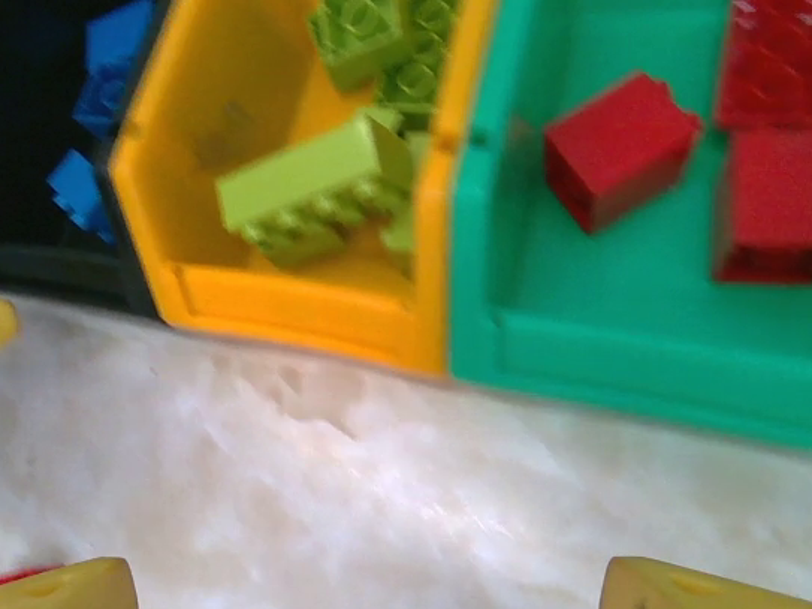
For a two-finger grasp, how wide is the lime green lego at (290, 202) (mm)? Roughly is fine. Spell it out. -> sixty-seven millimetres
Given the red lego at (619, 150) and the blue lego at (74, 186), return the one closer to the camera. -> the red lego
